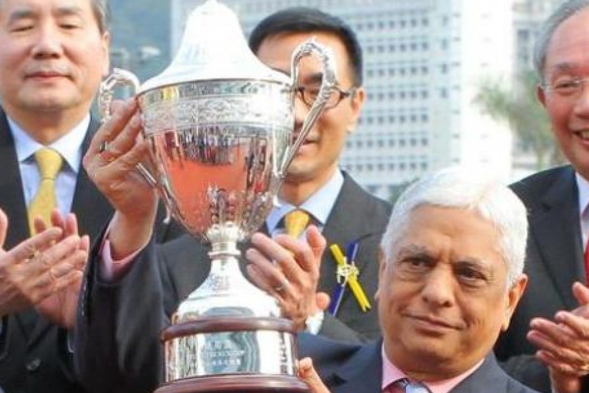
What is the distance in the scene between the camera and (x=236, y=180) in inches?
425

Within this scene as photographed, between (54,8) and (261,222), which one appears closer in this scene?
(261,222)

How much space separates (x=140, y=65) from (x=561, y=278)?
57.5 meters

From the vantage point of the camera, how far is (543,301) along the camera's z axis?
44.2 feet

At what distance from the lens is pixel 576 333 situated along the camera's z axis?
40.9 feet

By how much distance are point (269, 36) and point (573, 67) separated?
3.67 feet

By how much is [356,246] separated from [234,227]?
2792 millimetres

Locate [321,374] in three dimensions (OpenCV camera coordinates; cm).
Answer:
(7, 47, 1184)

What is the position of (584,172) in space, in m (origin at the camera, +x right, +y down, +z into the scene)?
(0.88, -0.07, 13.72)

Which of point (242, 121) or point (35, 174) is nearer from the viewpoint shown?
point (242, 121)

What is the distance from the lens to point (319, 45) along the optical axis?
11.0 m

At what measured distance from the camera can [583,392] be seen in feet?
42.2

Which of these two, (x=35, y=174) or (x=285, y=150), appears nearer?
(x=285, y=150)

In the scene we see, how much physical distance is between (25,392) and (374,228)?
127 centimetres

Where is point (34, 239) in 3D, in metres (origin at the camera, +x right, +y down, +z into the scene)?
(-0.71, 0.12, 12.32)

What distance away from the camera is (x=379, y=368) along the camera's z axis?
1169cm

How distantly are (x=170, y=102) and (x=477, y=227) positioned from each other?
118 centimetres

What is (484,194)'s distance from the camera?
11618 mm

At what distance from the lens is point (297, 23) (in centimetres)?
1418

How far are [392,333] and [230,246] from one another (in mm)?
825

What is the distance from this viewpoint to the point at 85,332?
37.6ft
